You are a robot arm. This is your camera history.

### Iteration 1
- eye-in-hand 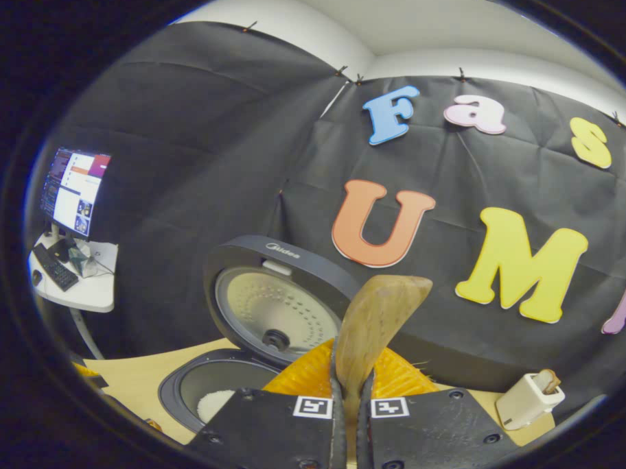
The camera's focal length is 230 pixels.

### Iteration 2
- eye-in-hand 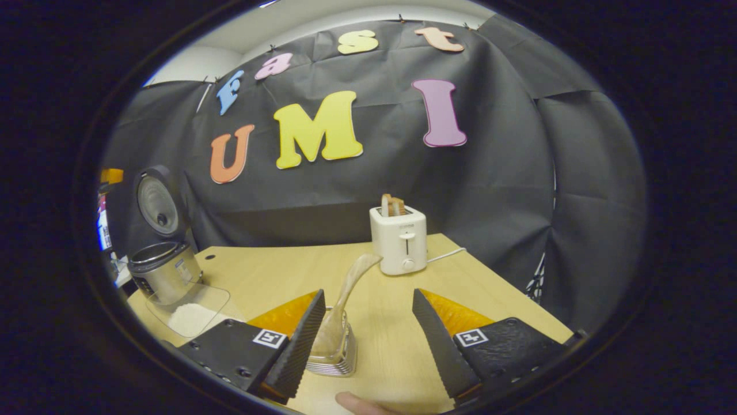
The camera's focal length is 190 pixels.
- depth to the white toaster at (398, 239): 0.42m
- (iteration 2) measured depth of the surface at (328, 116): 0.58m
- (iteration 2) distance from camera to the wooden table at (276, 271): 0.52m
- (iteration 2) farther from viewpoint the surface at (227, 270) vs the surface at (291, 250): The surface at (291, 250)
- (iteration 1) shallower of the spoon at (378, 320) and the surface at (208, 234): The spoon at (378, 320)
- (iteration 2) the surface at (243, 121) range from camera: 0.67m
